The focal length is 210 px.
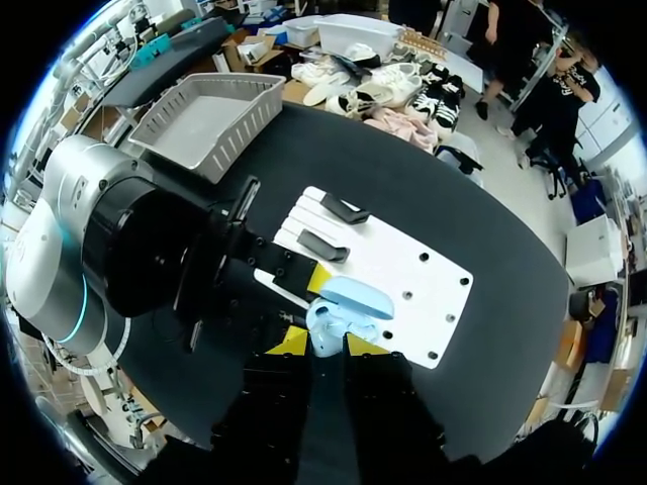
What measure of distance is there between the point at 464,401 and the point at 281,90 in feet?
2.150

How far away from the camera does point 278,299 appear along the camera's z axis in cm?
28.4

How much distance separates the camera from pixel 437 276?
0.926ft

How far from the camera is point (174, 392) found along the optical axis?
24.6 cm

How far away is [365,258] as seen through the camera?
0.289m

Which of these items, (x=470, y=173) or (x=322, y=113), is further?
(x=470, y=173)

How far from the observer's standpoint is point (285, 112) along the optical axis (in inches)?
14.34

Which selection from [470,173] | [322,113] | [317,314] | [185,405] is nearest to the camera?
[317,314]

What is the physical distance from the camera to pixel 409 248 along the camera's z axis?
0.291 meters

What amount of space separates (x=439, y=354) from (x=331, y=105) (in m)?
0.764

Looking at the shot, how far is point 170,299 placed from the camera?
10.8 cm

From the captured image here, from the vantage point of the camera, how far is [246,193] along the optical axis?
133 millimetres

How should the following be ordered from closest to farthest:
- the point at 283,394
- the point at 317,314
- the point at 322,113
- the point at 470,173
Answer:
the point at 283,394 → the point at 317,314 → the point at 322,113 → the point at 470,173

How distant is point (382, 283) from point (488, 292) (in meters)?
0.200

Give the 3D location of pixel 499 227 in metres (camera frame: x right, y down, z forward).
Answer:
(0.328, -0.049, 0.308)

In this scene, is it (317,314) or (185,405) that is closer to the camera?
(317,314)

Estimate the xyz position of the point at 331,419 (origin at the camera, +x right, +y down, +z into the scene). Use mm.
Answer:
(4, 248, 247)

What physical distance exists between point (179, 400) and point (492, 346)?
56.3 cm

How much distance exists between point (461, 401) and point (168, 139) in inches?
32.80

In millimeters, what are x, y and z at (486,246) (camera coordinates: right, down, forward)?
(279, -13, 300)

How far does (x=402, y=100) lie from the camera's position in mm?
638

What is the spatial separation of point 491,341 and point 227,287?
1.448 ft

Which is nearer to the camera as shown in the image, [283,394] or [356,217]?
[283,394]
